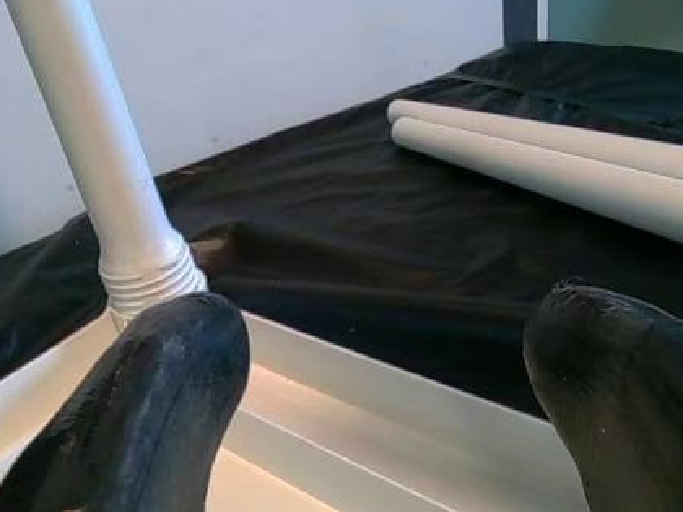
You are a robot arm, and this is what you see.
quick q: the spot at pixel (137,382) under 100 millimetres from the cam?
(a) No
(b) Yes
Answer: b
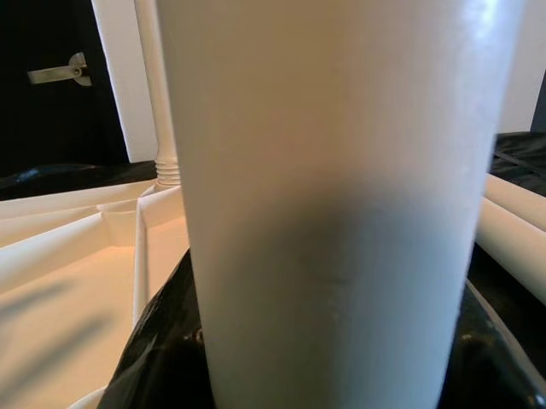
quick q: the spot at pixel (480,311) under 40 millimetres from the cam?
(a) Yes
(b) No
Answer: b
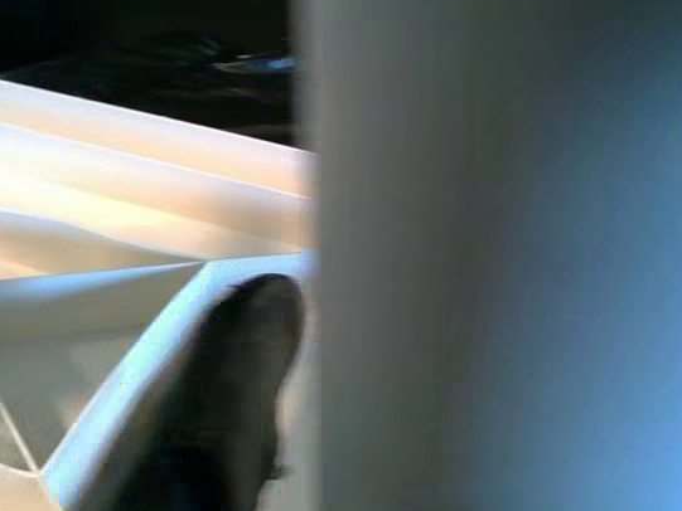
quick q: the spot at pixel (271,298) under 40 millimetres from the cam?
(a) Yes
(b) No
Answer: b
